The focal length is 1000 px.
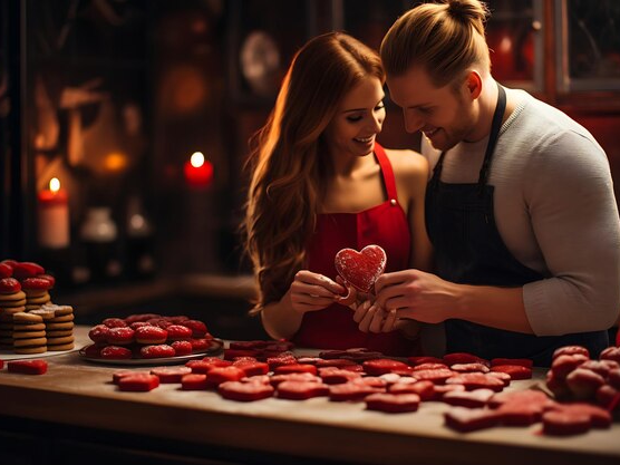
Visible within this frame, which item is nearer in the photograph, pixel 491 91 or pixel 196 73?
pixel 491 91

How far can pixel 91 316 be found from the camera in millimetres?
4823

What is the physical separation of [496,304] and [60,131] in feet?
10.2

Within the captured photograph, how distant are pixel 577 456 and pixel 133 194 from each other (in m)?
4.10

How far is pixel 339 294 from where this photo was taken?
2.55 metres

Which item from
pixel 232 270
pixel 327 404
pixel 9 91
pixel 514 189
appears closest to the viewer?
pixel 327 404

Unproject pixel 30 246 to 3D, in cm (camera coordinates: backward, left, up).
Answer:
(-456, 126, -7)

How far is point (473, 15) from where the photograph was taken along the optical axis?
2.51 metres

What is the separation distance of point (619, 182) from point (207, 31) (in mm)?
2417

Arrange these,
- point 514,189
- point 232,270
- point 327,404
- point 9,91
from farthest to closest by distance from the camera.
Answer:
point 232,270
point 9,91
point 514,189
point 327,404

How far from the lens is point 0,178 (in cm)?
431

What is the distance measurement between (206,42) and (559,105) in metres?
2.20

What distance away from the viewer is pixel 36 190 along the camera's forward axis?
4622 mm

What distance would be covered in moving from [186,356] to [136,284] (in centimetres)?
294

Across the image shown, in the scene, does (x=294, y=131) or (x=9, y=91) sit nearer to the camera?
(x=294, y=131)

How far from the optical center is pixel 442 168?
2787 millimetres

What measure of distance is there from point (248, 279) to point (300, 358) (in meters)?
2.75

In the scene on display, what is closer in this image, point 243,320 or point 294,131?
point 294,131

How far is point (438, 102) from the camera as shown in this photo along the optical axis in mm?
2470

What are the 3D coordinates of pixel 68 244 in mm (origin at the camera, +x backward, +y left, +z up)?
(-4914, 1178, -60)

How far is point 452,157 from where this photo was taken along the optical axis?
108 inches

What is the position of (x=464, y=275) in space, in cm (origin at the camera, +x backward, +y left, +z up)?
(-267, -41, -12)

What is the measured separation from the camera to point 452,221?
8.82 ft
